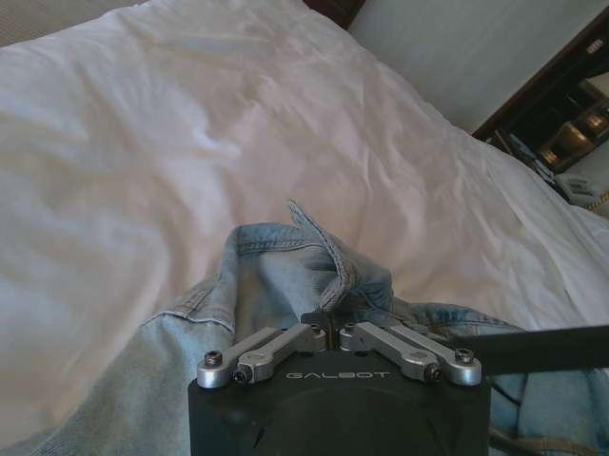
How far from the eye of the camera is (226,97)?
538 millimetres

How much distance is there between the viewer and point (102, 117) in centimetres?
37.2

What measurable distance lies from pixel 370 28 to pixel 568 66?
163.5 centimetres

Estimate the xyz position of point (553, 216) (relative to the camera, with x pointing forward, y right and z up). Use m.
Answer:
(1.111, 0.739, 0.050)

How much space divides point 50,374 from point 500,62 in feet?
12.451

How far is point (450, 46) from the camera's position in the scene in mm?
3125

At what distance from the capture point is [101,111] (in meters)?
0.375

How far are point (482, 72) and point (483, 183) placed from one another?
2634 mm

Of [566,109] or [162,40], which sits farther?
[566,109]

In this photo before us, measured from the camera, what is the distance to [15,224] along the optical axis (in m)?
0.256

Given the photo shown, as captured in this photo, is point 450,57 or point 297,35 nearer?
point 297,35

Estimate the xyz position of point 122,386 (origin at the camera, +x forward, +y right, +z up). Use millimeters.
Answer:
(208, -102, -86)

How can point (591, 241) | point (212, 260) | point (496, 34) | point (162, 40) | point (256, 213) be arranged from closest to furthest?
point (212, 260)
point (256, 213)
point (162, 40)
point (591, 241)
point (496, 34)

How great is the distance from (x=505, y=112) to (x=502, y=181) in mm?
2514

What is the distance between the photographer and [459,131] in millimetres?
1478

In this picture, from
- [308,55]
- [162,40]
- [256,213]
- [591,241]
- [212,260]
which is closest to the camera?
[212,260]

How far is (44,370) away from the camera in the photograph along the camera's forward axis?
222 mm

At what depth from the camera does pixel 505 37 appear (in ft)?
10.006

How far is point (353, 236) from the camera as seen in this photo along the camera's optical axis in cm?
51.1

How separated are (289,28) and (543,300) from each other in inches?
34.37

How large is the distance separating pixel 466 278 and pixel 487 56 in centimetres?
323.7

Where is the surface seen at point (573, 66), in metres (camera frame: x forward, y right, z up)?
(3.000, 2.159, 1.351)
